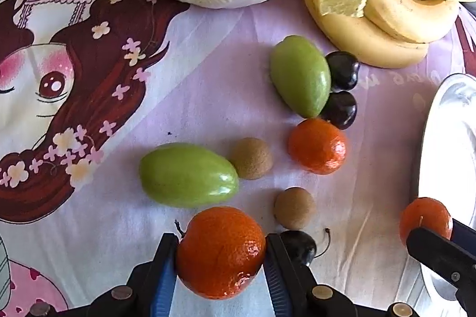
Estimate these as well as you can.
Tapping the cartoon-print cloth seen at (26, 68) on its right edge sends it which way, toward the centre or away from the centre of the image?
Answer: away from the centre
If the tangerine seen at (220, 252) were turned to face the dark cherry seen at (343, 64), would it be facing to the right or left in the photo?
Answer: right
From the camera, which is not to the left of the other, the tangerine seen at (220, 252) or the green fruit seen at (300, 74)?
Answer: the green fruit
Which thirds line could the dark cherry seen at (343, 64) reach without crossing the centre of the frame: left or right?
Answer: right
Discarding the one that sits lower in the picture, which of the tangerine seen at (220, 252) or the dark cherry seen at (343, 64) is kept?
Answer: the dark cherry
